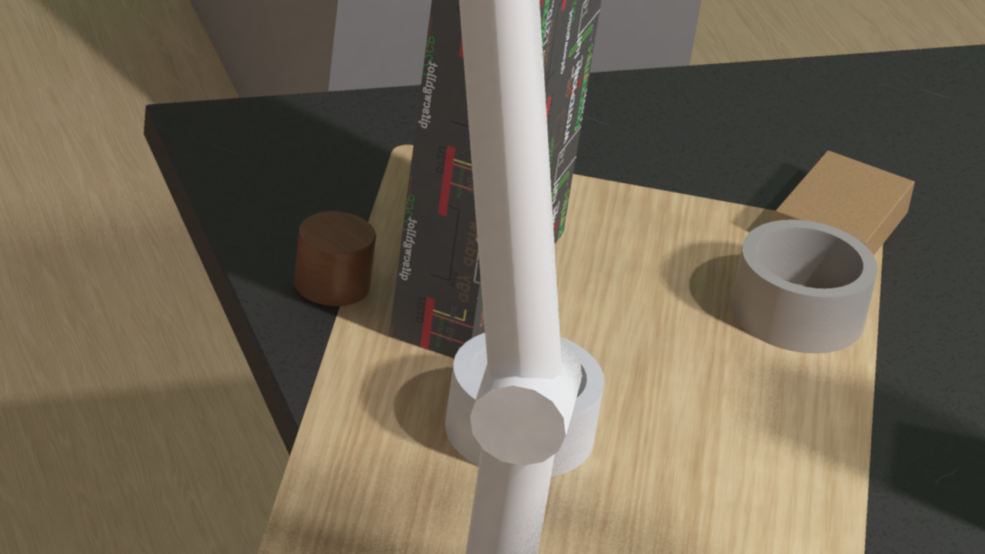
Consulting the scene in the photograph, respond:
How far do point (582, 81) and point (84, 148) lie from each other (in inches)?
56.29

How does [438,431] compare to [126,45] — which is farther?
[126,45]

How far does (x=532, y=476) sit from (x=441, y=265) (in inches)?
12.94

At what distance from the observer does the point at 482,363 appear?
6.416 feet

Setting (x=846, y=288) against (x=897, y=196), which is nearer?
(x=846, y=288)

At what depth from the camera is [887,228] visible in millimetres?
2196

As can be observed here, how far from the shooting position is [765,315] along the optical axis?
2066mm

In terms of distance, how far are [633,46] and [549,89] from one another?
4.285 ft

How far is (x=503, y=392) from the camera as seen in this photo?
5.365 feet

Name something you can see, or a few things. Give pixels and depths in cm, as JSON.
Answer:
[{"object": "cylinder", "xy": [335, 258], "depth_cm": 202.4}]

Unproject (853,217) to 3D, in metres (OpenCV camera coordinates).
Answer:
(0.264, -0.044, 2.171)

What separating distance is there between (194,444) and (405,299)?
1010 millimetres

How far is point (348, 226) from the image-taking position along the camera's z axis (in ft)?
6.726

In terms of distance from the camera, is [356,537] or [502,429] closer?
[502,429]

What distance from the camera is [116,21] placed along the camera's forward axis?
3.646 meters

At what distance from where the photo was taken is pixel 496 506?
5.546ft

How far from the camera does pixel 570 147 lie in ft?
6.885

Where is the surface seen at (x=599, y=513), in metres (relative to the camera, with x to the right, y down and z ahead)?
(0.068, 0.151, 1.894)
